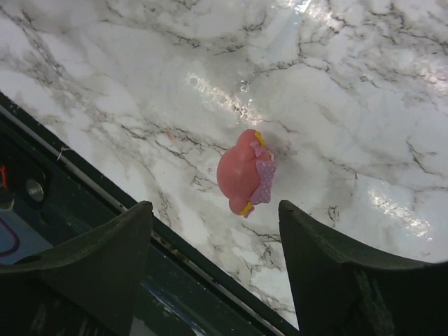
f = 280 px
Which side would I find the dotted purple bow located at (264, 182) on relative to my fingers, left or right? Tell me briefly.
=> Right for the dotted purple bow located at (264, 182).
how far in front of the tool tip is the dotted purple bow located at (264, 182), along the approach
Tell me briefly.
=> Roughly 26 mm.
